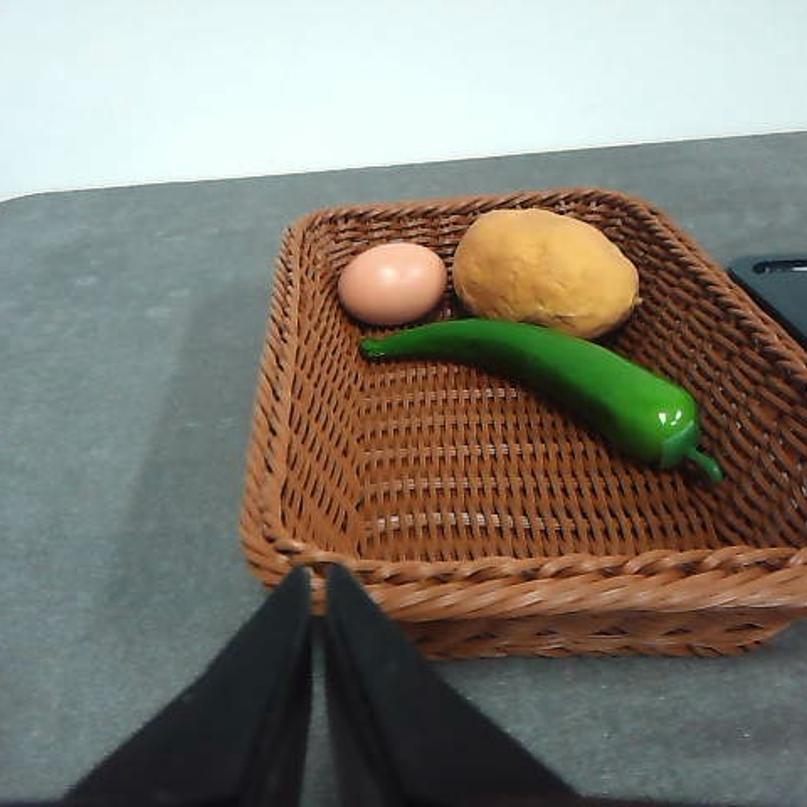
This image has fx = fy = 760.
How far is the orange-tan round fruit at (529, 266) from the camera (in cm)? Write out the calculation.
True size ≈ 8.9 cm
Edge pixels: (457, 251), (638, 289)
Size in pixels = √((638 − 457)² + (289 − 251)²) = 185 px
Distance = focal length × true size ÷ size in pixels = 760 × 8.9 ÷ 185 = 36.6 cm
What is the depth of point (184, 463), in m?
0.343
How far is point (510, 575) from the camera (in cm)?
19.5
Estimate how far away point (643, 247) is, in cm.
38.2
